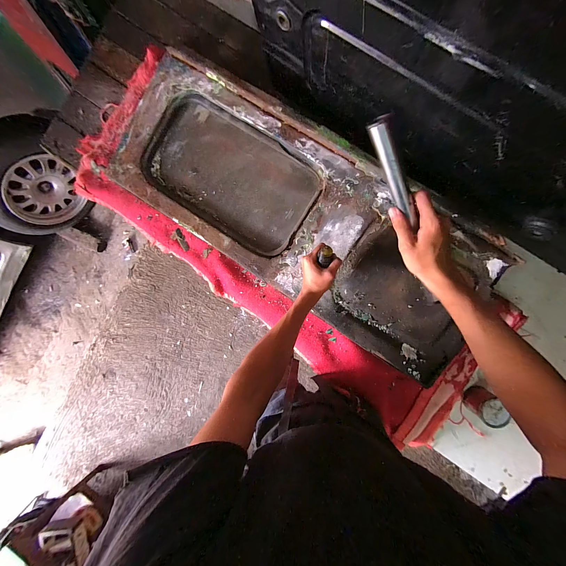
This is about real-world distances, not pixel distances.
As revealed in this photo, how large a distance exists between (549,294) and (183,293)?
1.483m

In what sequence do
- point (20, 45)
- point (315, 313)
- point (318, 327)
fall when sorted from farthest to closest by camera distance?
point (20, 45)
point (318, 327)
point (315, 313)

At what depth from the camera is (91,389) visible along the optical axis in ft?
4.749

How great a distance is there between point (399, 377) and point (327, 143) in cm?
61.8

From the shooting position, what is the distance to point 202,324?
54.45 inches

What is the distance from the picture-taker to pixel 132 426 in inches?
56.35

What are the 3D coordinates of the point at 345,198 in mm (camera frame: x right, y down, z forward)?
(150, -203, 574)

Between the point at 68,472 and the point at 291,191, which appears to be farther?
the point at 68,472

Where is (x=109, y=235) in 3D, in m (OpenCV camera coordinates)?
(-1.108, -0.303, 1.521)

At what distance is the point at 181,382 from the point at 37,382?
1060mm

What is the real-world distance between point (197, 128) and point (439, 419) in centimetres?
99.1

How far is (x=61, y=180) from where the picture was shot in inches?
51.29

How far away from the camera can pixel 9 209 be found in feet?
3.880

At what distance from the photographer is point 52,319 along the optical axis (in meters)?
1.574

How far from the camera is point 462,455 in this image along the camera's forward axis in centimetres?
63.9

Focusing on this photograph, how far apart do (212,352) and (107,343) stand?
0.656 meters

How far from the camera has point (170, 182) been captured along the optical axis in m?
0.634

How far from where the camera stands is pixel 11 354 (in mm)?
1668

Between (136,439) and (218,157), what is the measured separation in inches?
64.97

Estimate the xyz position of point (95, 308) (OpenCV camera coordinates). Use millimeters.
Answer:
(-1217, 168, 1547)

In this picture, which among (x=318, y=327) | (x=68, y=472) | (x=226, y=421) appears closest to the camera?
(x=226, y=421)

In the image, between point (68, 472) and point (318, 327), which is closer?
point (318, 327)

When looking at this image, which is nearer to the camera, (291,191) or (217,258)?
(291,191)
